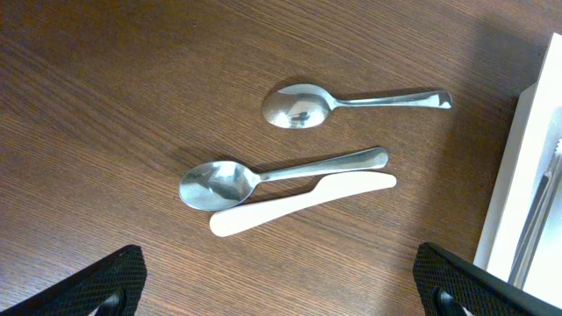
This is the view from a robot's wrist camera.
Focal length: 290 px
Which of the two, the spot at pixel (327, 198) or the spot at pixel (72, 290), is further from the camera?
spot at pixel (327, 198)

Depth check: which is nearer the camera, the spot at pixel (140, 263) or the spot at pixel (99, 252)?
spot at pixel (140, 263)

Give me the range from the camera to the spot at pixel (69, 124). (in m)
0.253

Tell me the distance between the camera and the spot at pixel (271, 102). (in m)
0.269

